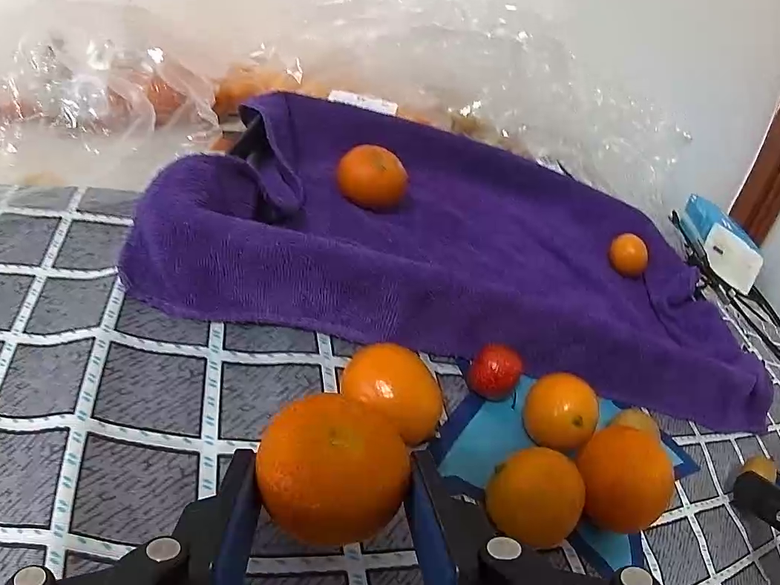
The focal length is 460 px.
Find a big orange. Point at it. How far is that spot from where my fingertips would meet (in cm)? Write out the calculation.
Where the fingertips would meet: pixel (331, 464), depth ~ 13.1 cm
Big orange: pixel (332, 465), depth ~ 10.0 cm
Forward = object depth - fingertip depth = 10.0 - 13.1 = -3.1 cm
Right of the fingertips ~ 0.0 cm
Down from the fingertips ~ -0.8 cm
Distance = sqrt(forward**2 + right**2 + down**2) = sqrt((-3.1)**2 + 0.0**2 + (-0.8)**2) = 3.2 cm
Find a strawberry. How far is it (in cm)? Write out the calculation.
Pixel: (493, 375)
Opposite edges: (482, 397), (507, 347)
Apparent size = sqrt((507 - 482)**2 + (397 - 347)**2) = 56 px
Real size ~ 2.2 cm
Distance from the camera = focal length * real size / apparent size = 460 * 2.2 / 56 = 18.1 cm
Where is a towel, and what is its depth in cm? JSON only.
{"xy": [493, 247], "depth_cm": 25.8}
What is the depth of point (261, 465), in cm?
10.6
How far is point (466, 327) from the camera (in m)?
0.174
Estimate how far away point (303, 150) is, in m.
0.292
